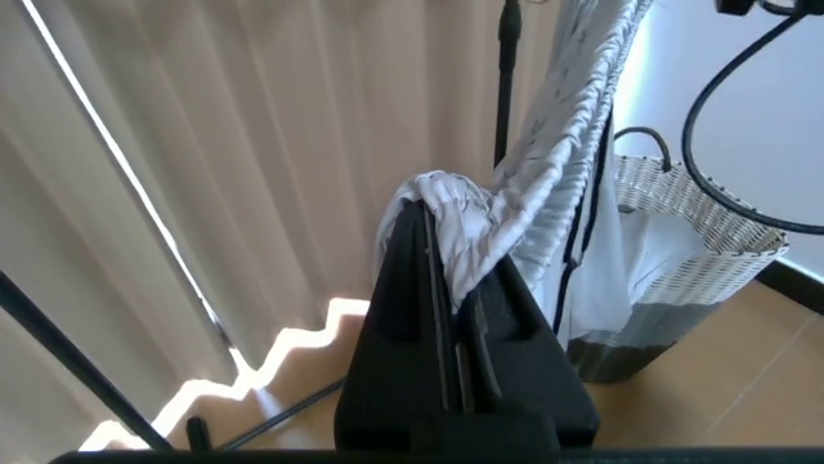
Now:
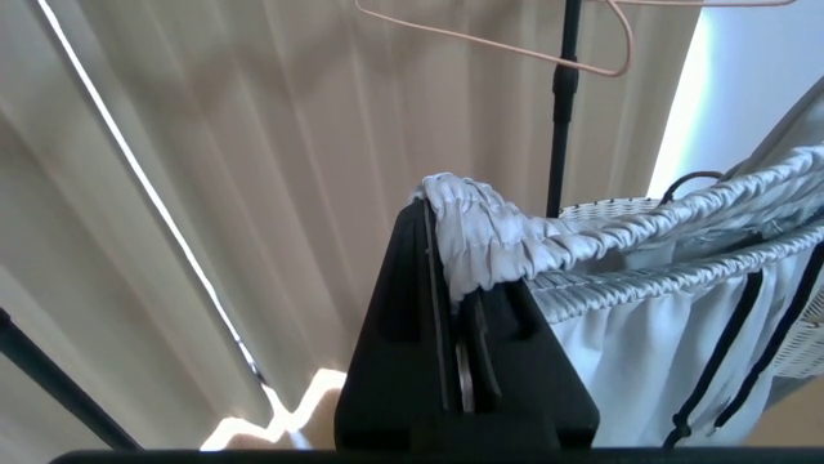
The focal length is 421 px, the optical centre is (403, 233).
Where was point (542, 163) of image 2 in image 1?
[498, 121]
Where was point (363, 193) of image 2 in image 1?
[324, 145]
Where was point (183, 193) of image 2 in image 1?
[137, 137]
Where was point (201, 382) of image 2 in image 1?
[162, 340]
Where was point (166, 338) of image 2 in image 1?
[124, 293]
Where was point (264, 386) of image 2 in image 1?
[228, 345]
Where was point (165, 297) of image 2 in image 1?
[121, 248]
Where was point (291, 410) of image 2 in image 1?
[256, 368]
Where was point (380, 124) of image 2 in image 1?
[339, 73]
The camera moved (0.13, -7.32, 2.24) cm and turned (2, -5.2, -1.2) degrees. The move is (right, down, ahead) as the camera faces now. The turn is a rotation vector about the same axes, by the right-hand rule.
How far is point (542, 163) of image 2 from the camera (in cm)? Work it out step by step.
In image 1: (498, 121)
Lens distortion: small
Without the rotation = (498, 121) rotated by (-2, 5.2, 1.2) degrees = (540, 136)
Disparity in y = 136 - 163 = -27 px
Pixels from centre = 136 - 233 = -97 px
Depth = (focal length * move down - pixels from centre * move ahead) / disparity = (421 * (-7.32) - (-97) * 2.24) / (-27) = (-3081.72 - (-217.28)) / (-27) = -2864.44 / (-27) = 106.1 cm
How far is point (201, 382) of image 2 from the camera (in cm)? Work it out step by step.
In image 1: (162, 340)
Lens distortion: small
Without the rotation = (162, 340) rotated by (-2, 5.2, 1.2) degrees = (206, 346)
Disparity in y = 346 - 382 = -36 px
Pixels from centre = 346 - 233 = 113 px
Depth = (focal length * move down - pixels from centre * move ahead) / disparity = (421 * (-7.32) - 113 * 2.24) / (-36) = (-3081.72 - 253.12) / (-36) = -3334.84 / (-36) = 92.6 cm
